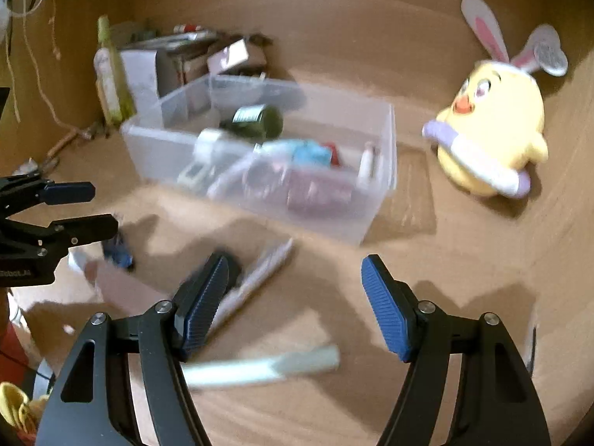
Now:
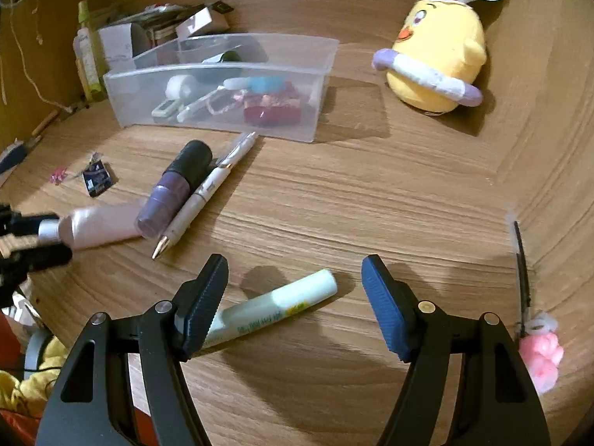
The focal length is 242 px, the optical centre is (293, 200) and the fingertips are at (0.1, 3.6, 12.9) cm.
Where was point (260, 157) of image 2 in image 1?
[302, 263]
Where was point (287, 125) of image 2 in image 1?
[333, 217]
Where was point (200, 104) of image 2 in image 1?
[234, 177]
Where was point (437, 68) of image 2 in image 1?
[496, 158]
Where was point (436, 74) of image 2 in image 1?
[494, 168]
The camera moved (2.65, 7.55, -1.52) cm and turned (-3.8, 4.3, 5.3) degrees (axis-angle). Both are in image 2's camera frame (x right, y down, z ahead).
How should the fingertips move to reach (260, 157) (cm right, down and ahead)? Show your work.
Match in image 1: (302, 263)
Lens distortion: small
With the camera's turn undone = (302, 263) rotated by (3.8, -4.3, -5.3) degrees = (289, 246)
Parallax in y = 246 - 157 = 89 px
Pixels from centre = 246 - 200 = 46 px
Depth = (focal length · move down - pixels from centre · move ahead) / parallax = (242 · 7.55 - 46 · (-1.52)) / 89 = (1827.1 - (-69.92)) / 89 = 1897.02 / 89 = 21.3 cm
Right of the camera = (x - centre x) · depth / focal length = (260 - 293) · 21.3 / 242 = -2.9 cm
Down from the camera = (y - centre y) · depth / focal length = (157 - 200) · 21.3 / 242 = -3.8 cm
Offset = (right, down, depth) - fingertips = (-2.9, -3.8, 21.3) - (0.1, 3.6, 12.9) = (-3.0, -7.4, 8.4) cm
Between the fingers? no
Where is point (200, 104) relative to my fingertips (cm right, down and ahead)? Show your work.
Match in image 1: (234, 177)
Lens distortion: too large to triangulate
Depth ≈ 21.2 cm
Right of the camera ≈ -9.1 cm
Down from the camera ≈ -9.4 cm
Offset = (right, down, depth) - fingertips = (-9.1, -9.4, 21.2) - (0.1, 3.6, 12.9) = (-9.2, -13.0, 8.3) cm
Between the fingers? no
